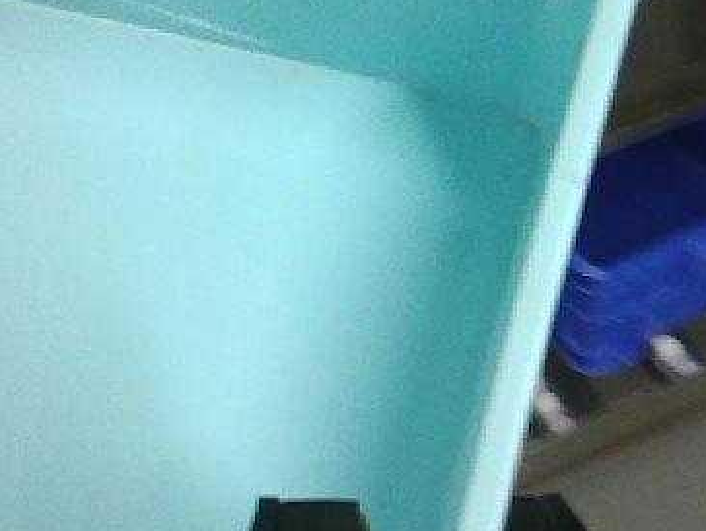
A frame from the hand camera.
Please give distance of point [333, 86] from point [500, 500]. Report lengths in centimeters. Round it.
approx 15 cm

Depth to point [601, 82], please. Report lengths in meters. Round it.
That's 0.15 m.

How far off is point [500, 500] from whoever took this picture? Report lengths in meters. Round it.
The camera is 0.11 m from point [500, 500].

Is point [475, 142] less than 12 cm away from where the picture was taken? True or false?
false

